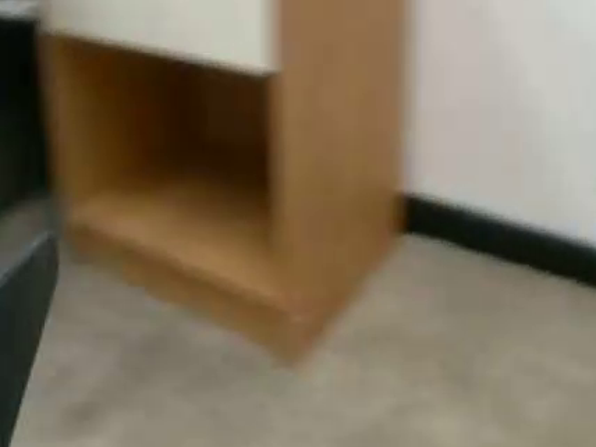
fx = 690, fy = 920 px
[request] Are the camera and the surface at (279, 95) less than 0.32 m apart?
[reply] No
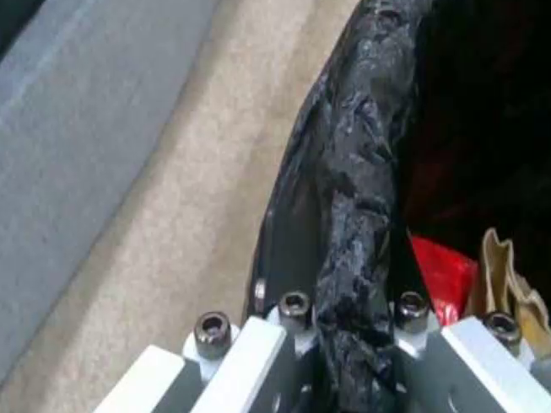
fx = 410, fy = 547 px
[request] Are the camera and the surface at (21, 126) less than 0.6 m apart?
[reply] Yes
